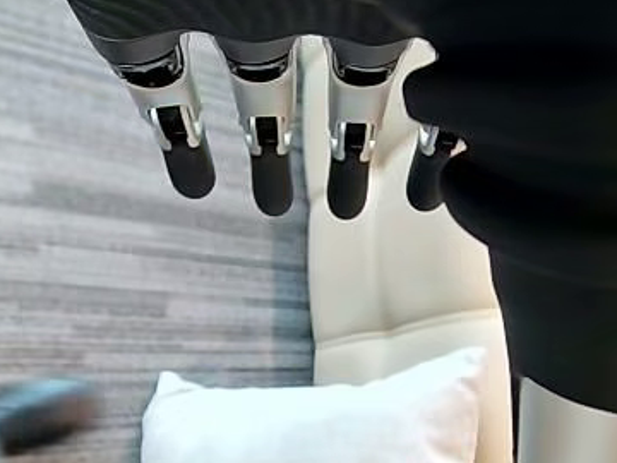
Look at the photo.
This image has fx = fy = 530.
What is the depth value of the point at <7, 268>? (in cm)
About 58.4cm.
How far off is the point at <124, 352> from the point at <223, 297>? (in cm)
About 14.7cm.
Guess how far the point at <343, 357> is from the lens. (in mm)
About 618mm.
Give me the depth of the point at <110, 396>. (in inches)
About 23.5in.
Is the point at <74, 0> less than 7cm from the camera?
No.
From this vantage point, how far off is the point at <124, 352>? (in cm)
About 61.9cm.
